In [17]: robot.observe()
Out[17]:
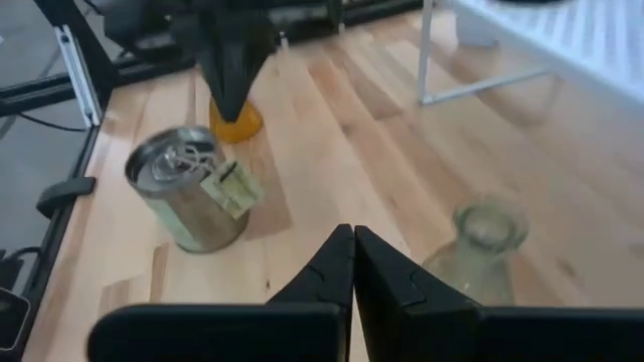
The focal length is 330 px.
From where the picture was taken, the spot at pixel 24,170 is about 16.4 inches away.
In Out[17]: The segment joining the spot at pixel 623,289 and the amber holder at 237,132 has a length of 15.1 inches.
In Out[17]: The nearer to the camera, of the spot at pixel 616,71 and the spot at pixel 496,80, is the spot at pixel 616,71.
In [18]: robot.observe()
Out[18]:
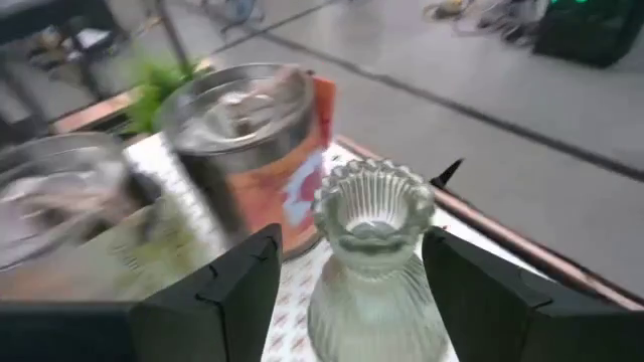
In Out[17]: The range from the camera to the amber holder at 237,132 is 15.7 inches.
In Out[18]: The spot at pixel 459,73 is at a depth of 83.9 inches.
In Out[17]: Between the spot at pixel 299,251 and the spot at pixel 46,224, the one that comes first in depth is the spot at pixel 299,251.
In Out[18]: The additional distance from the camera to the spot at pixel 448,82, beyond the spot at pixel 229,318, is 79.1 inches.
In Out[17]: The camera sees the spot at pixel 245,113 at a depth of 15.8 inches.
